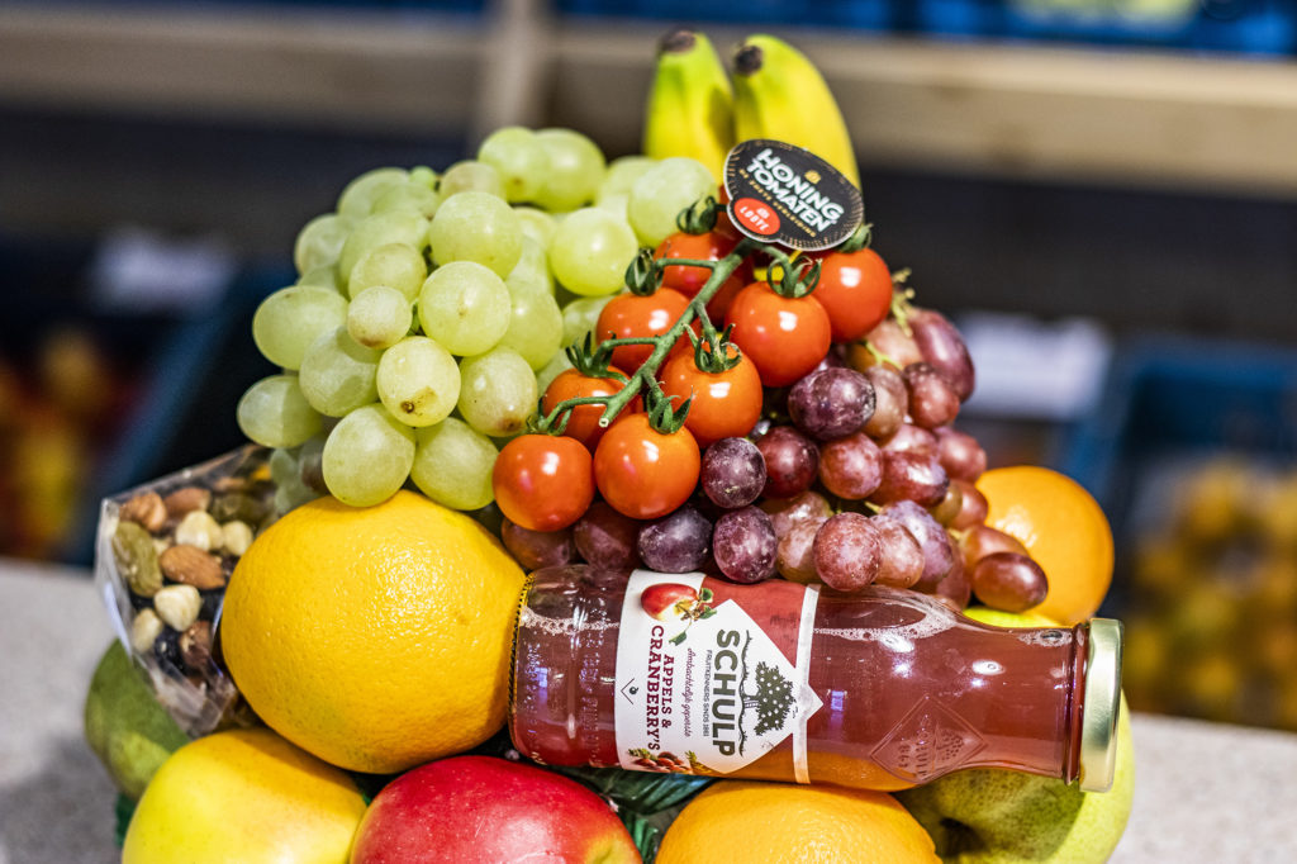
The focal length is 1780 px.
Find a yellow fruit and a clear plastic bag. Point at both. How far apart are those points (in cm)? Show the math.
Yellow fruit: at (374, 632), depth ≈ 47.8 cm
Clear plastic bag: at (183, 578), depth ≈ 52.0 cm
Offset across the image ≈ 6.3 cm
Depth offset = 52.0 - 47.8 = 4.2 cm
Straight-line distance = √(offset across the image² + depth offset²) = √(6.3² + 4.2²) = 7.6 cm
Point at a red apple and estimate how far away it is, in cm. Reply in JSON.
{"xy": [489, 819], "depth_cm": 47.3}
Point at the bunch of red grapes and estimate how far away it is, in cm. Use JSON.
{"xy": [774, 442], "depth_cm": 49.8}
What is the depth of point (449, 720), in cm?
48.8
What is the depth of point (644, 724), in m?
0.475
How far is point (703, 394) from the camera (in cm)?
48.2
